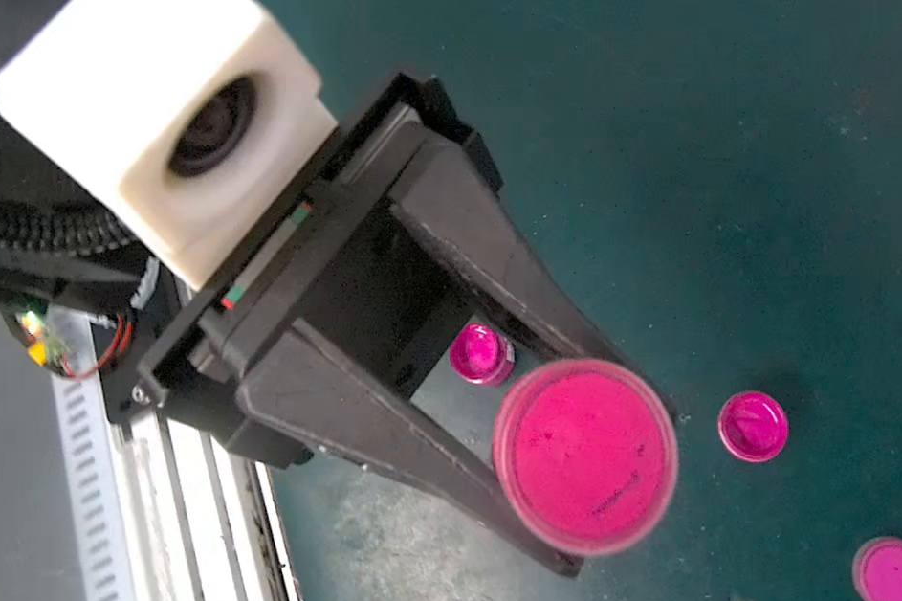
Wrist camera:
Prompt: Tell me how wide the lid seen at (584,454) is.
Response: 3 centimetres

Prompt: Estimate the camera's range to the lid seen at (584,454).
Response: 12 centimetres

